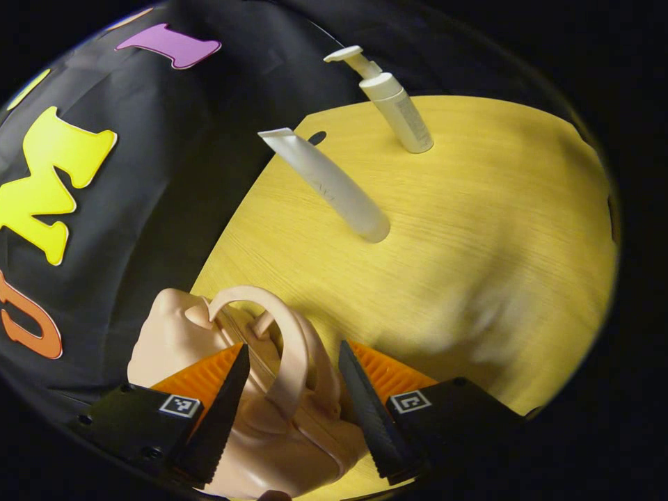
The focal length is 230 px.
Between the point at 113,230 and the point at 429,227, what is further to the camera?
the point at 113,230

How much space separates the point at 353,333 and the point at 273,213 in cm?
25.6

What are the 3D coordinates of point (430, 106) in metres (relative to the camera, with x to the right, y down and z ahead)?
(0.182, -0.278, 0.276)

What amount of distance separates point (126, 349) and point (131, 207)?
418 mm

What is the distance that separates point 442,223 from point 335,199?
114 millimetres

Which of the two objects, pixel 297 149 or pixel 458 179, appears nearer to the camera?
pixel 297 149

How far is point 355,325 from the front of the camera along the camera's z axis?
0.200 m

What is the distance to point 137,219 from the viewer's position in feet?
0.937

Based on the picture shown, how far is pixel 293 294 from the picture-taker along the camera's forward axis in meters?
0.259

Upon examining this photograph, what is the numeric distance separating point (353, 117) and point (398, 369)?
0.464 m

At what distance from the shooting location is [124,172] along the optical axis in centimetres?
23.5

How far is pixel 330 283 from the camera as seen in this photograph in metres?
0.239

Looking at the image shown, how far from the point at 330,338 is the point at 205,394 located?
0.152 meters

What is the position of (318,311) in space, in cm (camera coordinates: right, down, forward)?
(-1.5, 7.4, 22.9)

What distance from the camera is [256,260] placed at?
330mm

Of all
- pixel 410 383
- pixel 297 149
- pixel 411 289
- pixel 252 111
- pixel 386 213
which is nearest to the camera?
pixel 410 383

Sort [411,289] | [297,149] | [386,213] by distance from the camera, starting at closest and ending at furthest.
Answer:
[297,149]
[411,289]
[386,213]

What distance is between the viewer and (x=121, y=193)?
9.66 inches

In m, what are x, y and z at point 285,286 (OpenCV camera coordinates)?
(-0.061, 0.052, 0.272)

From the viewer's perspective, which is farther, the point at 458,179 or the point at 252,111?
the point at 252,111

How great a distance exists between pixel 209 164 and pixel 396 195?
0.348m

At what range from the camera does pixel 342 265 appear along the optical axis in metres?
0.242

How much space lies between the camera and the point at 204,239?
0.401 m
